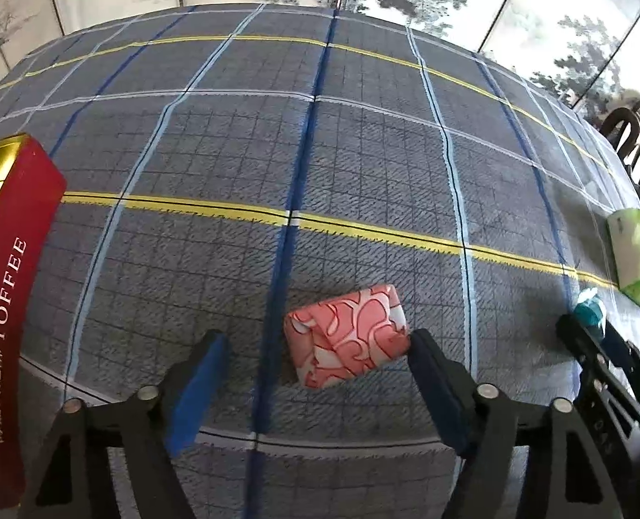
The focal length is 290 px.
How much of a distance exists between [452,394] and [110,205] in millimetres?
188

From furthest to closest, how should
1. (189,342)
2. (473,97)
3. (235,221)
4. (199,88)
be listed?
(473,97), (199,88), (235,221), (189,342)

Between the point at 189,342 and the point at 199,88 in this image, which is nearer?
the point at 189,342

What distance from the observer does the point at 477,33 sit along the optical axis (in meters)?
0.613

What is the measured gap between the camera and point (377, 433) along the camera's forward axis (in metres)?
0.113

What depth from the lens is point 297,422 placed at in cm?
11.1

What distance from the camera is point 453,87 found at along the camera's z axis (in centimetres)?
24.2

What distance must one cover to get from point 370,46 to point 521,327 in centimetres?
30.3

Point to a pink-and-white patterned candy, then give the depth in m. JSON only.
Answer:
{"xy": [347, 332], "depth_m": 0.104}

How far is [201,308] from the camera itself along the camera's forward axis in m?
0.124

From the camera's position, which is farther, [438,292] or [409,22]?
[409,22]

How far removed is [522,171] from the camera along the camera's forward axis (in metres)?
0.205

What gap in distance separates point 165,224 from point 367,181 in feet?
0.386

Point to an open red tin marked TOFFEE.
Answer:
(5, 313)

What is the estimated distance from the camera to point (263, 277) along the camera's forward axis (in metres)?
0.135

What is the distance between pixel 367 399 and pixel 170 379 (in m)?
0.084

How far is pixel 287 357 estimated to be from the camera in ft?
0.399

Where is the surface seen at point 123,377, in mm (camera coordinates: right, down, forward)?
(-92, 55, 104)

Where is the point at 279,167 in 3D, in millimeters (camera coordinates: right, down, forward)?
(-24, -53, 162)
